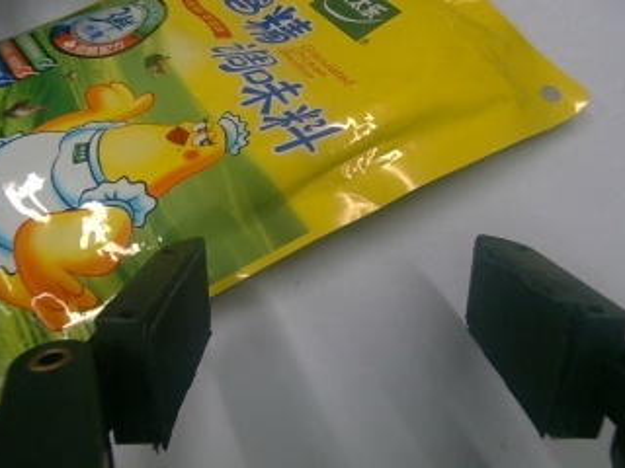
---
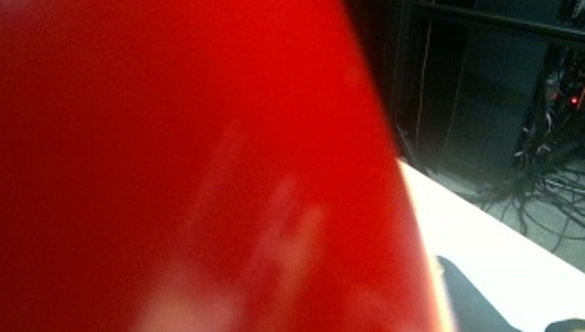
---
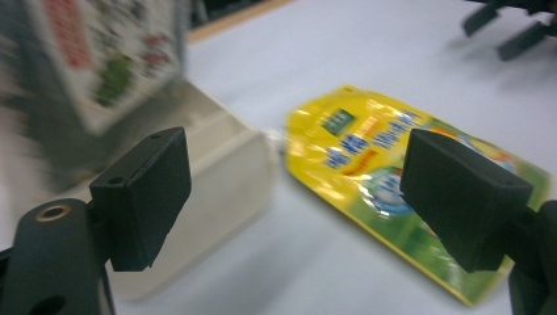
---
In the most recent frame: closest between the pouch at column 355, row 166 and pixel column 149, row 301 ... pixel column 149, row 301
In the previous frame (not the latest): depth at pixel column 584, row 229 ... 1.450 m
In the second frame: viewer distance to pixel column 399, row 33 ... 1.274 m
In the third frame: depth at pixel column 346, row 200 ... 0.213 m
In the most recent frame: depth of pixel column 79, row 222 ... 0.065 m
